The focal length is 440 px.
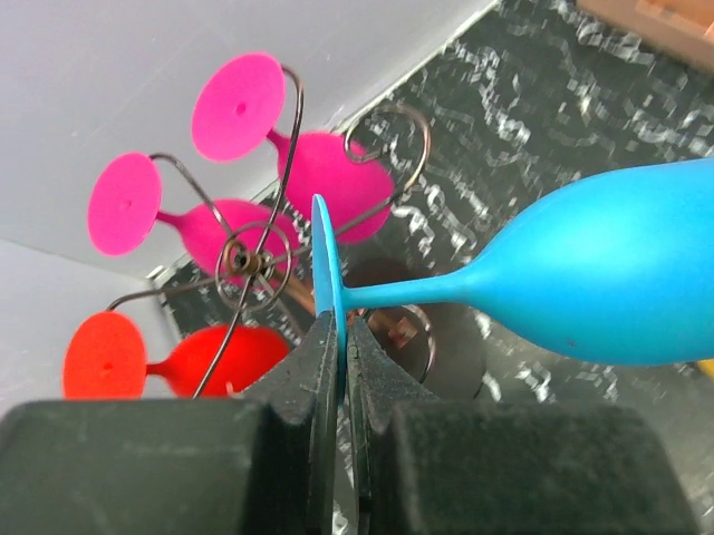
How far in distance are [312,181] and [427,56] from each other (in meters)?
0.421

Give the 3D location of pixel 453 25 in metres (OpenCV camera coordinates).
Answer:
(0.153, -0.358, 0.632)

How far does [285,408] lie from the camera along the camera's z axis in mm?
73

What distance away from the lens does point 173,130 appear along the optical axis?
22.28 inches

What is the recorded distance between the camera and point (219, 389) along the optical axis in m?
0.344

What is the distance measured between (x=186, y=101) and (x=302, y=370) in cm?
54.3

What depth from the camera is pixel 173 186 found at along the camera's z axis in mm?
632

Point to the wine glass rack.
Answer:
(243,262)

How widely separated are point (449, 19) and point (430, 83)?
9.7 cm

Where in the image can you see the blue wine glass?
(608,284)

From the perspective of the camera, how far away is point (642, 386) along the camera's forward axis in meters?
0.437

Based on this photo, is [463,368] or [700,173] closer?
[700,173]

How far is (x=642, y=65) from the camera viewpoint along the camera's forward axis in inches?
20.39

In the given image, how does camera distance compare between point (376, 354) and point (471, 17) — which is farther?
point (471, 17)

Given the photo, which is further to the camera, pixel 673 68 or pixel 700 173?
pixel 673 68

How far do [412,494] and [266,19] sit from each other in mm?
586

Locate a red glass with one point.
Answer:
(229, 351)

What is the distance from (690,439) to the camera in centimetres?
41.1

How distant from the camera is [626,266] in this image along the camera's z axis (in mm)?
139

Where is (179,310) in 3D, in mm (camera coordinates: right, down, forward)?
(-273, 64, 702)
